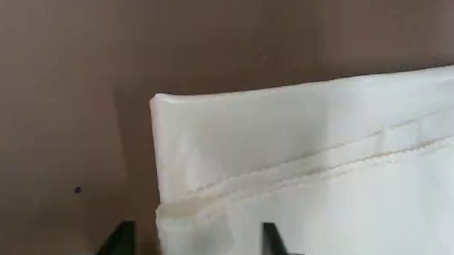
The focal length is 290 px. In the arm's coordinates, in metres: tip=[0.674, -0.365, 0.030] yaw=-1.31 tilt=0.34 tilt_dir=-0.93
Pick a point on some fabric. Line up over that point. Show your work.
Fabric: at (343, 162)
Spot straight below the gripper: (195, 226)
Gap right in the image ≈ 0.113 m
Gap up in the image ≈ 0.033 m
Image right, in the arm's axes = (cos(yaw), sin(yaw)) = (cos(-1.31), sin(-1.31)) = (0.258, -0.966)
Image up, in the arm's axes = (-sin(yaw), cos(yaw)) = (0.966, 0.258)
Move = gap right × image right + gap up × image up = 0.113 × (0.258, -0.966) + 0.033 × (0.966, 0.258) = (0.061, -0.101) m
Target = tip + move = (0.674, -0.365) + (0.061, -0.101) = (0.735, -0.466) m
Length of the move = √(0.061² + (-0.101)²) = 0.118 m
Lined up before moving (within 0.02 m)? 0.118 ≥ 0.02, so no
